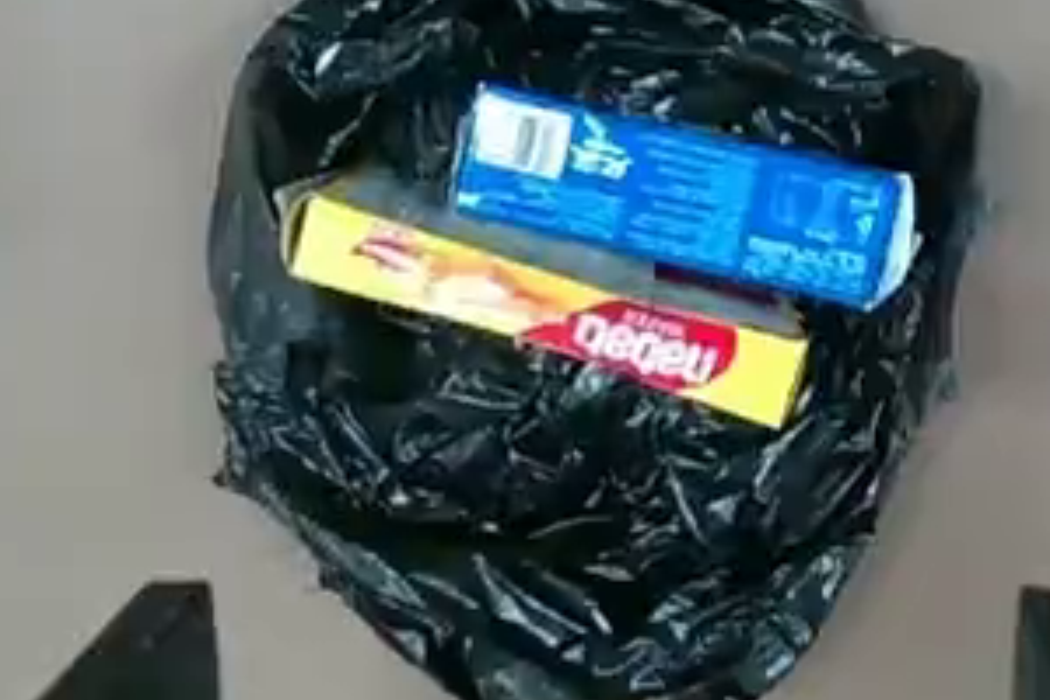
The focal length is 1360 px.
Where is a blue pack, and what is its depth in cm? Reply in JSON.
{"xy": [803, 222], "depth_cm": 54.9}
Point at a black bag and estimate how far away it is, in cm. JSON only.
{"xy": [568, 537], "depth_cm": 62.8}
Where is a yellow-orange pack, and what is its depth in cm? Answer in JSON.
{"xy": [708, 344], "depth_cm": 52.0}
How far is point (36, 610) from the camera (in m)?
0.646
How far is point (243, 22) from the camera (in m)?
0.593
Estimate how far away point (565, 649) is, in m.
0.587
